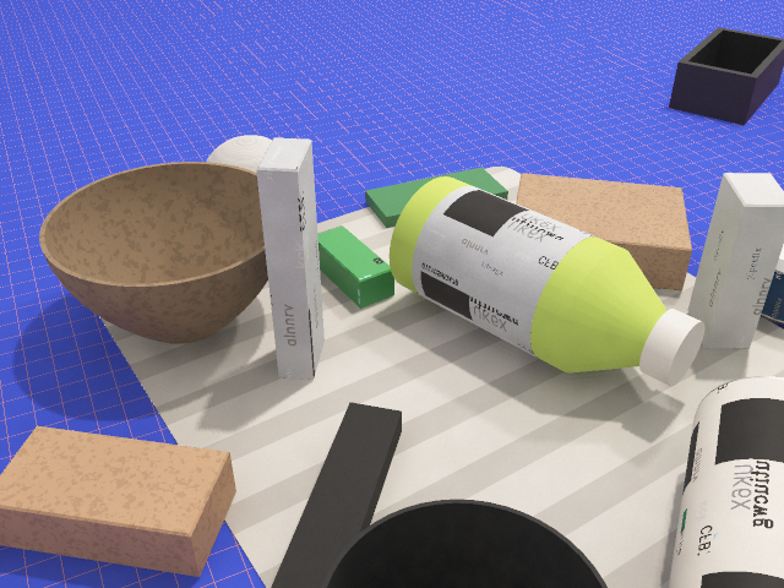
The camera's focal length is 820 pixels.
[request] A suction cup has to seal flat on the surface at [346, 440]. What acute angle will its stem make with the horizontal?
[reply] Approx. 90 degrees.
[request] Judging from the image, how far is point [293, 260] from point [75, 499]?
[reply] Approx. 121 mm.
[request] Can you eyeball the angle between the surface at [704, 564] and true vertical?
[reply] Approx. 43 degrees.
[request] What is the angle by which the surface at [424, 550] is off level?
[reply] Approx. 88 degrees.
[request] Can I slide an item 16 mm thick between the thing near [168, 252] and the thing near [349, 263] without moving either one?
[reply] Yes.
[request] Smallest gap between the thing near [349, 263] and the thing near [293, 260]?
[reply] Approx. 31 mm.
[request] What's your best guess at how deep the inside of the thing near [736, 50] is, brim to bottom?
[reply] Approx. 30 mm.
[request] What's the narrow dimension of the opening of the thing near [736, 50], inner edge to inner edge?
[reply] Approx. 46 mm.
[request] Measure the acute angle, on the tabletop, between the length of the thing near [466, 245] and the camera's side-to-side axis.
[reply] Approx. 43 degrees.
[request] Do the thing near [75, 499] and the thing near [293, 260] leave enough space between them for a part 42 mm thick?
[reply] Yes.
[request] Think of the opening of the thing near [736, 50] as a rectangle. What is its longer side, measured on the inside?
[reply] Approx. 87 mm.
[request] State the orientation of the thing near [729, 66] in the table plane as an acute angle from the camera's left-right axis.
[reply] Approx. 55 degrees.
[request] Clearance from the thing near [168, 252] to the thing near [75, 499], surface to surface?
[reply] Approx. 55 mm.
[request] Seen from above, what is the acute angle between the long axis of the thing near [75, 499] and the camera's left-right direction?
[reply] Approx. 10 degrees.
